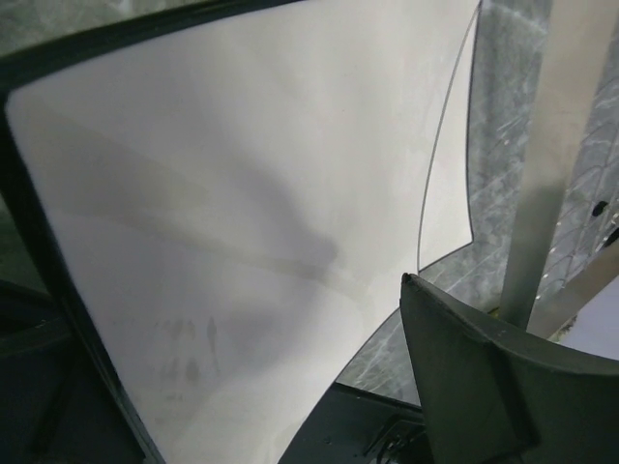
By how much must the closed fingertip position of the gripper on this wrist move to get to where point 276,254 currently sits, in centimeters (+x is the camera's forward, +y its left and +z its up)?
(1.9, 0.8, 0.9)

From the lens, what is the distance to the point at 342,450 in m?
0.451

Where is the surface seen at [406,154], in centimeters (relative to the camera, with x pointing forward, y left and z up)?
(20.9, -5.4, 4.4)

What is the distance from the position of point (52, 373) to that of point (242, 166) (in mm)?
92

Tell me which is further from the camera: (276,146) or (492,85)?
(492,85)

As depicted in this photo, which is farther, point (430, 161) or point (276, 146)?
point (430, 161)

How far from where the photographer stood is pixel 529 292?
0.984ft

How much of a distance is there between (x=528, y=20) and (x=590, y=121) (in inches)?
3.76

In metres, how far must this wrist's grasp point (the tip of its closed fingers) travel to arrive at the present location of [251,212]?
0.032

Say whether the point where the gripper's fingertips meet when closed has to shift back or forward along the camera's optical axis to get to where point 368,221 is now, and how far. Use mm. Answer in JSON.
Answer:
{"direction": "forward", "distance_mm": 66}

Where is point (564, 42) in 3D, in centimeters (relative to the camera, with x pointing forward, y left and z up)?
(18.5, -12.7, 9.5)

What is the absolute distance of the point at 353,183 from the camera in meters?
0.193

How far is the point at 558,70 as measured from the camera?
0.194m

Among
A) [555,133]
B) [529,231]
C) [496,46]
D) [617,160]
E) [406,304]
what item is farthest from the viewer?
[617,160]

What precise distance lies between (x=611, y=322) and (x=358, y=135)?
80.3cm

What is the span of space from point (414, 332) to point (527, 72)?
0.806 feet

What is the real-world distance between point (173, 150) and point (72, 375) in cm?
7.2

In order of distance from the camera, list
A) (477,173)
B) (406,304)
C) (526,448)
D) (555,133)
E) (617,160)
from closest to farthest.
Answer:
(526,448) → (406,304) → (555,133) → (477,173) → (617,160)

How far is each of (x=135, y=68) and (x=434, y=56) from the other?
5.54 inches

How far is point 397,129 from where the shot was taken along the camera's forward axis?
19.4cm

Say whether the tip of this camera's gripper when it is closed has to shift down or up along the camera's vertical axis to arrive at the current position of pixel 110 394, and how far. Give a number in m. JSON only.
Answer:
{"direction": "down", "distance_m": 0.022}

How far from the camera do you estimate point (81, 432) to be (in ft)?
0.266

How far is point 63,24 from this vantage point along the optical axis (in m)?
0.126

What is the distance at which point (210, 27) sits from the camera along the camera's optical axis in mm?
122

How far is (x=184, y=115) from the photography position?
0.121 m

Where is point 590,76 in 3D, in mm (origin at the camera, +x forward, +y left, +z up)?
(182, -137, 77)
